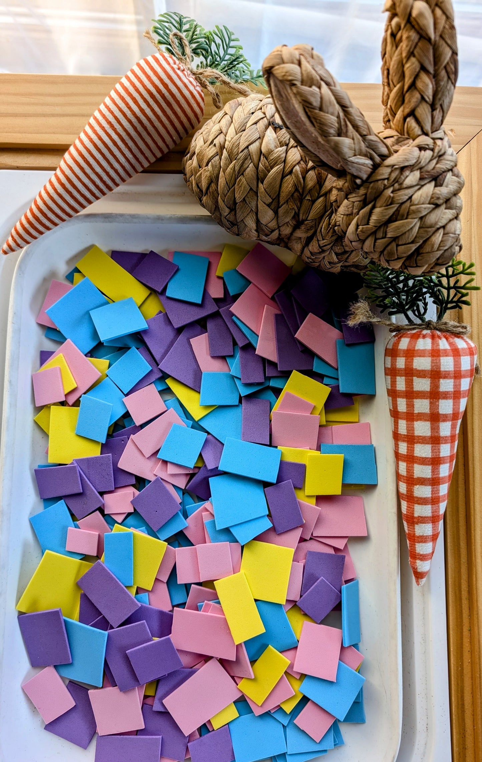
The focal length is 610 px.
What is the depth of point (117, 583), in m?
0.318
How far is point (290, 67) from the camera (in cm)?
21.5
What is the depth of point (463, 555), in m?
0.340
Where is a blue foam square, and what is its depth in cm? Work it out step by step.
Location: (78, 314)
Opposite edges: (76, 346), (84, 278)
Apparent size = √((84 − 76)² + (346 − 278)²) = 68 px
Physical size ≈ 3.8 cm
Distance from the camera = focal length × physical size ÷ apparent size = 610 × 3.8 ÷ 68 = 34.1 cm
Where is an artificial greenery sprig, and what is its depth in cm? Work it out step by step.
Location: (419, 290)
Opposite edges: (368, 293), (479, 287)
Apparent size = √((479 − 368)² + (293 − 287)²) = 111 px
Physical size ≈ 5.7 cm
Distance from the camera = focal length × physical size ÷ apparent size = 610 × 5.7 ÷ 111 = 31.3 cm
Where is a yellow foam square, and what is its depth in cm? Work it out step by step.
Location: (54, 585)
Opposite edges: (27, 612), (78, 560)
Apparent size = √((78 − 27)² + (612 − 560)²) = 73 px
Physical size ≈ 3.9 cm
Distance from the camera = focal length × physical size ÷ apparent size = 610 × 3.9 ÷ 73 = 32.6 cm
